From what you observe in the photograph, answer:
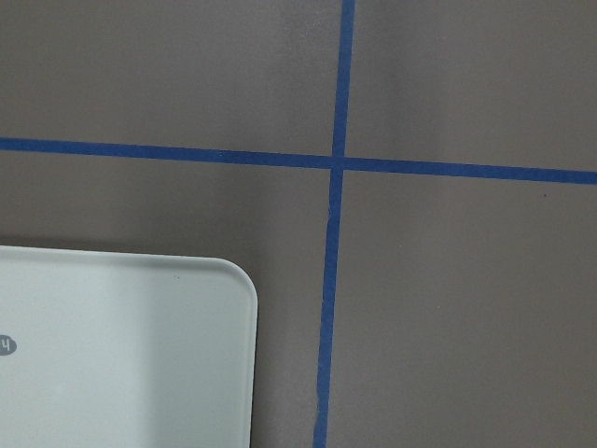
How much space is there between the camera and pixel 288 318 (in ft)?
1.115

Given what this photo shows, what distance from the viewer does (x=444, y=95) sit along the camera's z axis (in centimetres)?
33.9

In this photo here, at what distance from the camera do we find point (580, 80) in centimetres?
33.7

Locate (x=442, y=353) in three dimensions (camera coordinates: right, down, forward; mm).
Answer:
(113, 103, 338)

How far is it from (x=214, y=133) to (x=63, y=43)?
0.142 meters

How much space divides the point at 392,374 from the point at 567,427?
0.471 feet

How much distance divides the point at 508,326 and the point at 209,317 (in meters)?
0.235

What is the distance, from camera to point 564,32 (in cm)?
33.8

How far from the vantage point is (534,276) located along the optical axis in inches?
13.27

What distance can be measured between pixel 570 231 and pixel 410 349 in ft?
0.511

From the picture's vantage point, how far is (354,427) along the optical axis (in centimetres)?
33.9

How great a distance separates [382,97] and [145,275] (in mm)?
234

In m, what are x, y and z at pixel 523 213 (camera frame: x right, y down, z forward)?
(0.177, -0.007, 0.337)

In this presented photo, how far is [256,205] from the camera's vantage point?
341 mm

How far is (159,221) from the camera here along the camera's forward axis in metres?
0.342

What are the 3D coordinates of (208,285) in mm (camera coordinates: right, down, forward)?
(-71, 49, 337)

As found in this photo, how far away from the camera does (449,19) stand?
0.339m

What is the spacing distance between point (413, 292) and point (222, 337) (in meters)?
0.154
